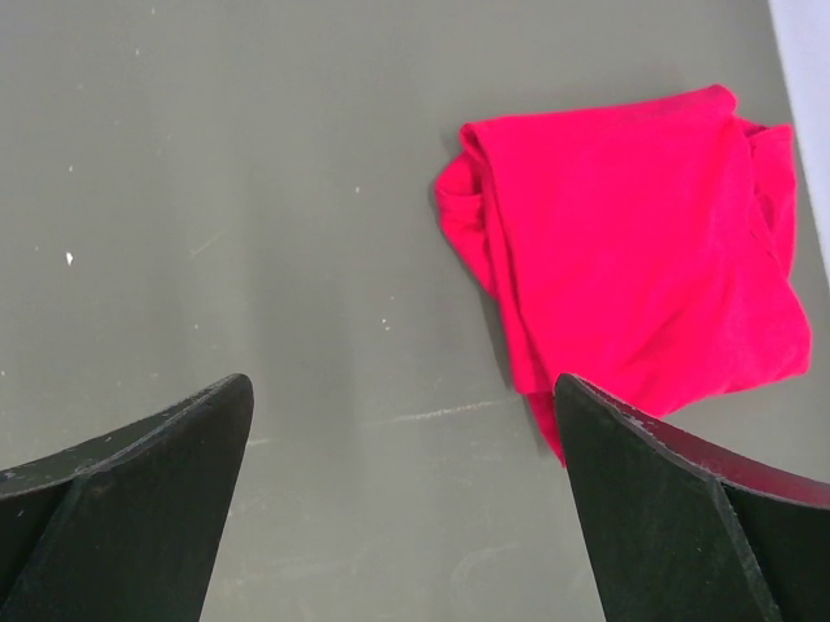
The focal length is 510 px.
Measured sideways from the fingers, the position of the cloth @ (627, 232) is fourteen centimetres to the right.
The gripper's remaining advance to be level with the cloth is seventeen centimetres.
